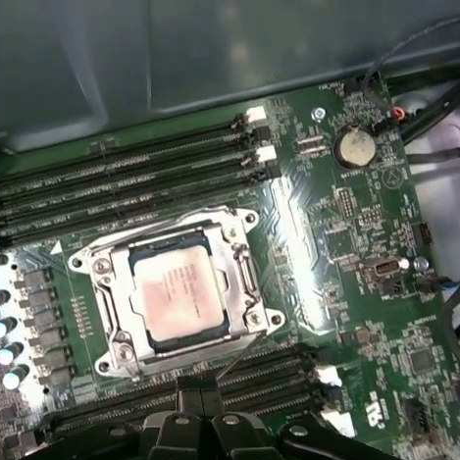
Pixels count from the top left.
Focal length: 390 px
[request] Left or right: which way does the coin battery travel to reach the cpu cover at (239, 280) in this shot?
[A] right
[B] left
[reply] [B]
[request] Is the coin battery narrow enough to fit between fingers with a 0.39 inches opening?
[A] No
[B] Yes
[reply] [A]
[request] To reach the cpu cover at (239, 280), which vertical direction in the picture must the coin battery travel?
[A] up
[B] down
[reply] [B]
